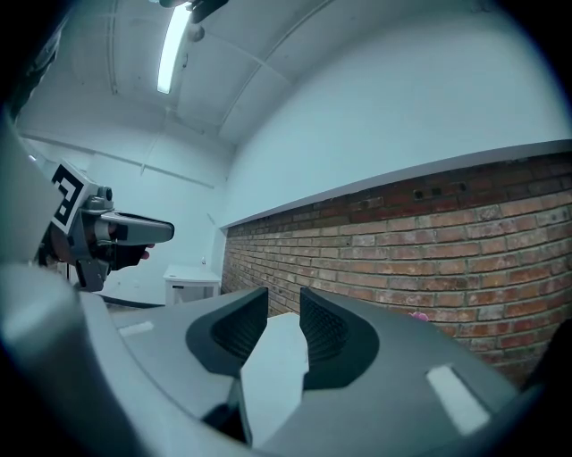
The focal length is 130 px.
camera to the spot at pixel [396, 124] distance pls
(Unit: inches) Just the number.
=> 14.8
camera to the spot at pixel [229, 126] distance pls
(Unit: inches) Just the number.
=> 76.1
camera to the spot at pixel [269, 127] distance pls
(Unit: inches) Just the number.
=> 53.2
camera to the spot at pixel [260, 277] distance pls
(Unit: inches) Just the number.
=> 44.2
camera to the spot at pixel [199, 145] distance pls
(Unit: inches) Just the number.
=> 77.5
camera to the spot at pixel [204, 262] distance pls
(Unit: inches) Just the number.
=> 61.2
